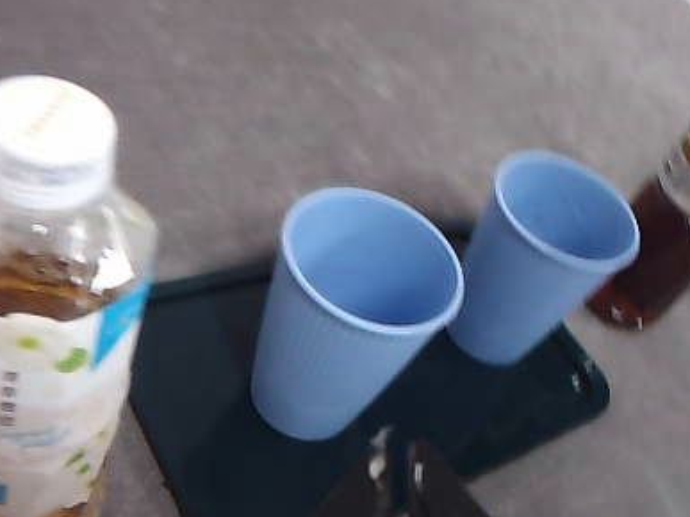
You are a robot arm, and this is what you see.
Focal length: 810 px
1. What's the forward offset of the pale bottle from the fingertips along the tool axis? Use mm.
84
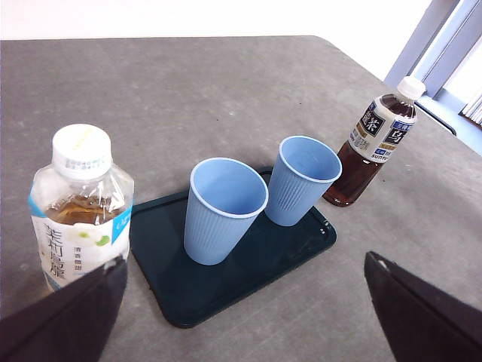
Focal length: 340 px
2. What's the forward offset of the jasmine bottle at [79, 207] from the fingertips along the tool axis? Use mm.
83
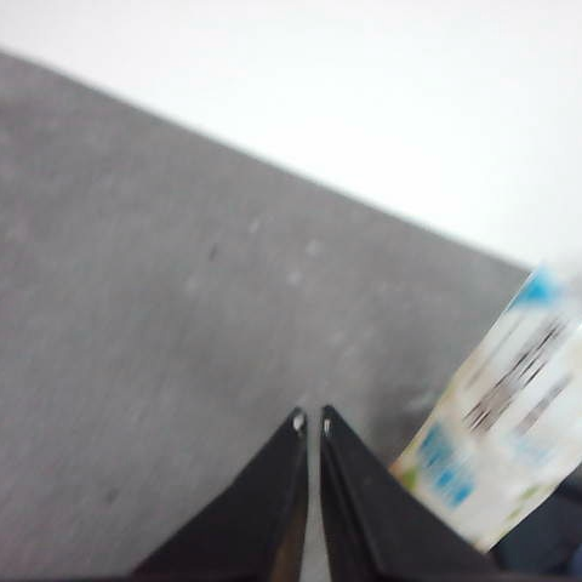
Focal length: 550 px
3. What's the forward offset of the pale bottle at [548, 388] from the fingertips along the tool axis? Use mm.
85
